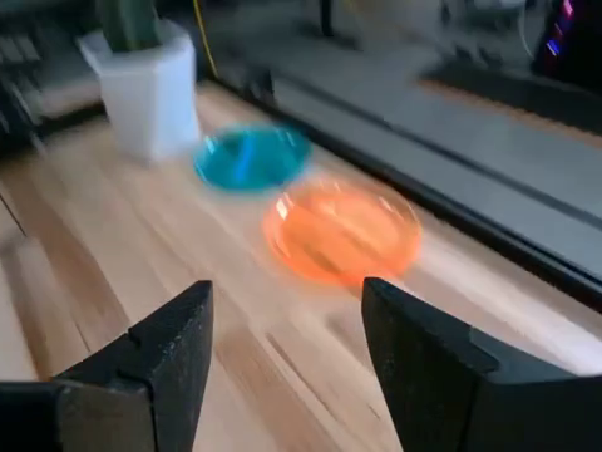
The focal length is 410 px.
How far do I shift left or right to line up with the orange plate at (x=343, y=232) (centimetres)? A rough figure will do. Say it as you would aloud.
right: nine centimetres
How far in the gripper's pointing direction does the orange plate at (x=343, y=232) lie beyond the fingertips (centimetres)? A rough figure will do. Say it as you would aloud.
thirty-one centimetres
